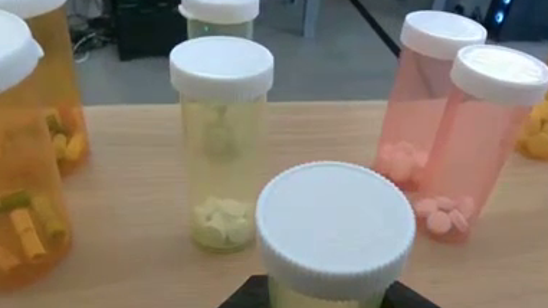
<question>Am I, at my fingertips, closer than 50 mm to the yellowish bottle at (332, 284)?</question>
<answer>Yes.</answer>
